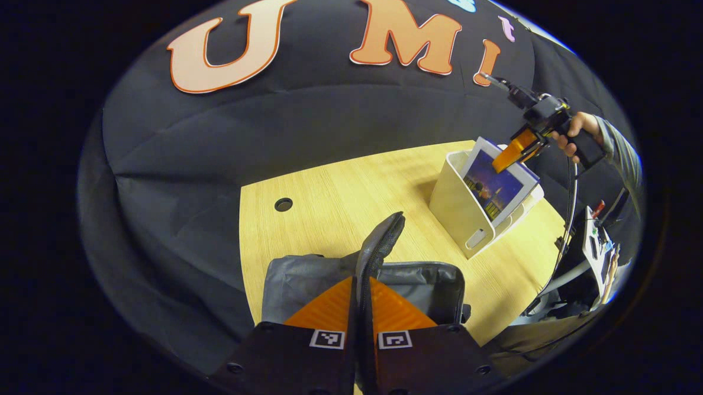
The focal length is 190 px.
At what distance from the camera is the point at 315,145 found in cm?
58.4

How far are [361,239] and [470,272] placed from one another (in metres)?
0.316

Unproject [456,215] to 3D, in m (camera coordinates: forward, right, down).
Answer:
(0.435, 0.271, 0.052)

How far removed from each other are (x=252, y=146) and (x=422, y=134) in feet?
2.108

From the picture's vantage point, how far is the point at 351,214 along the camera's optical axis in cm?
53.0

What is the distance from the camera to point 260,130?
0.456m

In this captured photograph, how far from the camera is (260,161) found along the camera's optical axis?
54.1cm

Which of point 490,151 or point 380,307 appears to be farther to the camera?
point 490,151

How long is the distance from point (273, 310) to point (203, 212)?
0.498 m

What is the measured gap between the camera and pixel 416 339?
5.5cm

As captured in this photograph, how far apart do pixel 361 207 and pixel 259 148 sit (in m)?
0.368

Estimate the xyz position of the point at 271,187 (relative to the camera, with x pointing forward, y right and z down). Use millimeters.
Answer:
(597, -267, -38)

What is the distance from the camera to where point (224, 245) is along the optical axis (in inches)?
26.51

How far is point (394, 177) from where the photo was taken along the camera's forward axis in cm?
64.4

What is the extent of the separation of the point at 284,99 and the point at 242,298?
3.440ft

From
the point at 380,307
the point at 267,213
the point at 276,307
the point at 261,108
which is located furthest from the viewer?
the point at 267,213

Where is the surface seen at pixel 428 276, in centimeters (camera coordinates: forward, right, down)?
(34.3, 16.0, 18.8)

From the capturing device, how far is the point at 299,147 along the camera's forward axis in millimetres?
565

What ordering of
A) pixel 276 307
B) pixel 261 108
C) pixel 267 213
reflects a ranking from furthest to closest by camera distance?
pixel 267 213, pixel 261 108, pixel 276 307

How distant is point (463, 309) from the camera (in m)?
0.282

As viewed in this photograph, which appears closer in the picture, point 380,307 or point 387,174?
point 380,307

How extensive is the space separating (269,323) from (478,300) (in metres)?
0.502

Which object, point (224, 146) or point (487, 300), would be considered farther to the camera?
point (224, 146)
